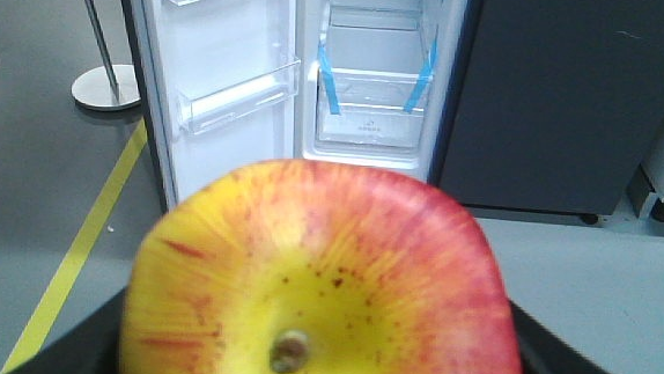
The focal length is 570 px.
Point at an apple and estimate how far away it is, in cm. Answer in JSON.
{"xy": [318, 320], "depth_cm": 8.8}
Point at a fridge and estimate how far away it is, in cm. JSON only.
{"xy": [289, 36], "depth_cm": 124.4}
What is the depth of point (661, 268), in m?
1.480
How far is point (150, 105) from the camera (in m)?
1.133
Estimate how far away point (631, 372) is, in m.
1.246
